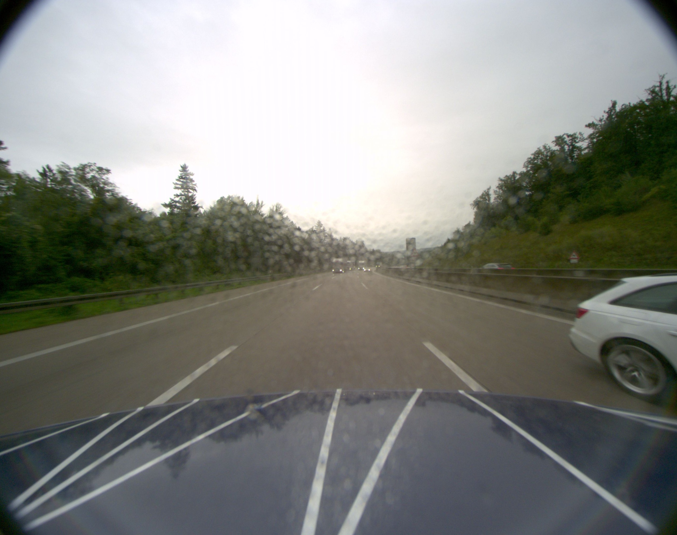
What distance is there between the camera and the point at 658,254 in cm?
2335

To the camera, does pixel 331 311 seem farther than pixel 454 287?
No

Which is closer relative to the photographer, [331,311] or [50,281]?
[331,311]

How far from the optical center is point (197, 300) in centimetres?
1339

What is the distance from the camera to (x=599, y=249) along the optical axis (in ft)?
97.7

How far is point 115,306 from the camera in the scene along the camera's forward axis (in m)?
11.2

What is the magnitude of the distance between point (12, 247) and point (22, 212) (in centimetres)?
709

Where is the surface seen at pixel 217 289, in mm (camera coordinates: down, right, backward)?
(1487, -9421, -18277)

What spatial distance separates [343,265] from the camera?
64799 millimetres

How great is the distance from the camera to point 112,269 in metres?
15.7

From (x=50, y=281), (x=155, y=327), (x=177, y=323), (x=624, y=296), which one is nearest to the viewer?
(x=624, y=296)

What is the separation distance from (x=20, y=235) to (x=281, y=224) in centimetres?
3546

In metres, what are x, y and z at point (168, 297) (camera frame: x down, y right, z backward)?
(1.73, -10.86, -15.03)

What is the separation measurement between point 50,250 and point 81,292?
2931 mm

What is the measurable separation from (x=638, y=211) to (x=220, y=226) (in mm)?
55901

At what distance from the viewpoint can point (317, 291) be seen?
642 inches

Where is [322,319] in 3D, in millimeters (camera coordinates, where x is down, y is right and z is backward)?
(1601, -572, -7797)

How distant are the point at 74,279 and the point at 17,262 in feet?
9.71

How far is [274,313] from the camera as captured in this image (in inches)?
349

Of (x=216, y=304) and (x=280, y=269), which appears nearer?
(x=216, y=304)

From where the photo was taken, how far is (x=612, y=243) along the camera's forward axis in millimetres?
28511

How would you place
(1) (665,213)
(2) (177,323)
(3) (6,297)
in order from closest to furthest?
(2) (177,323) < (3) (6,297) < (1) (665,213)

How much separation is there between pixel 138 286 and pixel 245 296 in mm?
8171
